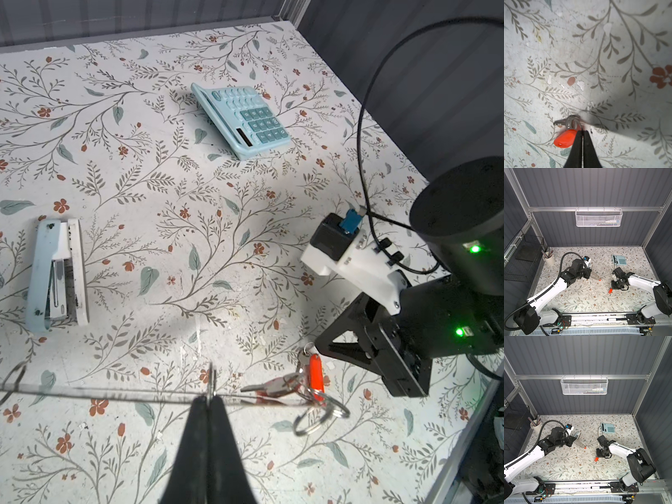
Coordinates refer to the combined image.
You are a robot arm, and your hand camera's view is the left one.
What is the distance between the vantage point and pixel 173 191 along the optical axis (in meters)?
0.360

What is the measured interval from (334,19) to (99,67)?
52.5 centimetres

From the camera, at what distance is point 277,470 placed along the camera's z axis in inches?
11.27

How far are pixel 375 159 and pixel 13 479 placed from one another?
2.109 feet

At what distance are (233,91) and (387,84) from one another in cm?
36.2

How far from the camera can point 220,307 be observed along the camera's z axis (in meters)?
0.326

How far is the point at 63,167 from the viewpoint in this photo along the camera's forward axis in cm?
30.7

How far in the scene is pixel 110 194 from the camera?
0.320 metres

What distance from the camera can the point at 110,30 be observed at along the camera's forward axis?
17.51 inches

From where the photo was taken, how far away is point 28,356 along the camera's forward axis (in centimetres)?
22.7

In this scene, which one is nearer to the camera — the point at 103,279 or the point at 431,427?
the point at 103,279

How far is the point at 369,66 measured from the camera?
2.109 ft

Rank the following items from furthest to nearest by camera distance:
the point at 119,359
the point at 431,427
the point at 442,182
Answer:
1. the point at 431,427
2. the point at 119,359
3. the point at 442,182

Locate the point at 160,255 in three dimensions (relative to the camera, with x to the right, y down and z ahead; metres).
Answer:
(-0.108, 0.004, 0.319)

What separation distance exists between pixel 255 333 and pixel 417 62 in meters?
0.576

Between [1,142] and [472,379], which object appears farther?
[472,379]

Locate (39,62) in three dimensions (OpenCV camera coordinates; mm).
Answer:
(-293, -244, 347)
